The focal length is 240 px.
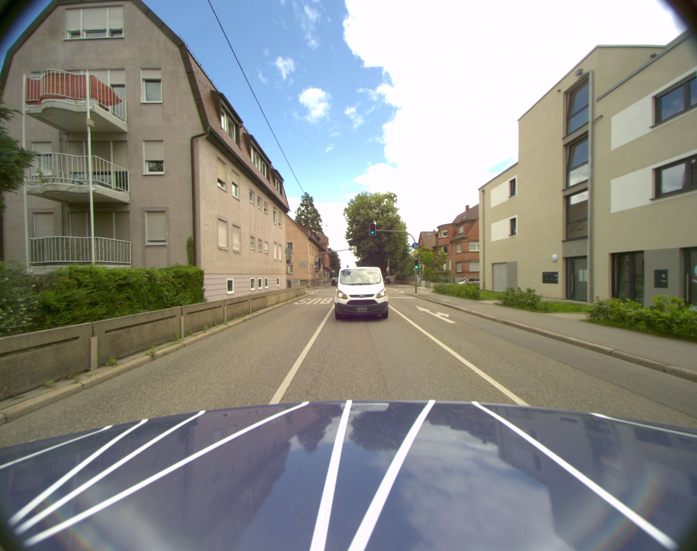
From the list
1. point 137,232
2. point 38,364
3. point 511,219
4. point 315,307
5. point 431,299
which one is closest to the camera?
point 38,364

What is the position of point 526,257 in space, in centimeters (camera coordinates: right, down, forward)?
(1206, -142, 1674)

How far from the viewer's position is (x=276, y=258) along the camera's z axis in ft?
65.5

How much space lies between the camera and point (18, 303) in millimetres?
4463

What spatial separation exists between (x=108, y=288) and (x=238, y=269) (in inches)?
285

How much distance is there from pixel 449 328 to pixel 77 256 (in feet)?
42.5

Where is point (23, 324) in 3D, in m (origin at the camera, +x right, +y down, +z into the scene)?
(-5.96, 0.84, 4.47)

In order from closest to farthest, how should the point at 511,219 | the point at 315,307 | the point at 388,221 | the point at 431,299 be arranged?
1. the point at 315,307
2. the point at 431,299
3. the point at 511,219
4. the point at 388,221

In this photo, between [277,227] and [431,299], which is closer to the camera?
[431,299]

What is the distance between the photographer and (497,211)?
1993 centimetres

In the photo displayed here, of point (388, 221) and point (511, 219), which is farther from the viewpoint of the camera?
point (388, 221)

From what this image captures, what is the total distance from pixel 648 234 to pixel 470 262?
25.6 meters

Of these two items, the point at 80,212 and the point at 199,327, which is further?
the point at 80,212

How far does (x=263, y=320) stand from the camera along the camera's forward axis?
10197 mm

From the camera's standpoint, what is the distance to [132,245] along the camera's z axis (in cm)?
982

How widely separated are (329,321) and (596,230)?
44.6 feet

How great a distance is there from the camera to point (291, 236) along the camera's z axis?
34.8m

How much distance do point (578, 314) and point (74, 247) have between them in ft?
60.5

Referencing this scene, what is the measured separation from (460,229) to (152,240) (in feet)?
122

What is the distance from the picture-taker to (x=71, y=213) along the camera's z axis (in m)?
9.82

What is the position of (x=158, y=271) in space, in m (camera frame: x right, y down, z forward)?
(-7.67, -0.27, 9.81)

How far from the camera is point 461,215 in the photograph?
4567cm

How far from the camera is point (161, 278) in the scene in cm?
778
